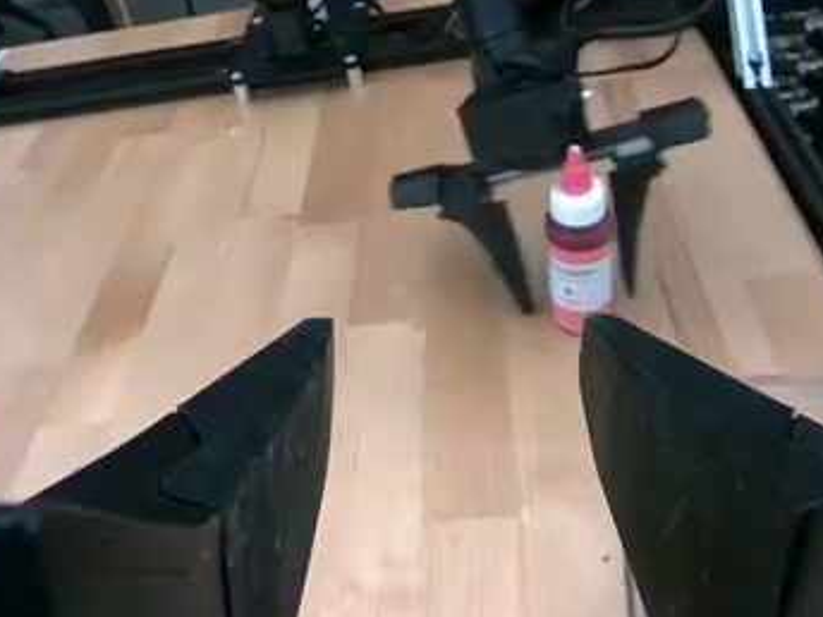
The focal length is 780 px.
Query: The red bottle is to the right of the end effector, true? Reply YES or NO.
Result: YES.
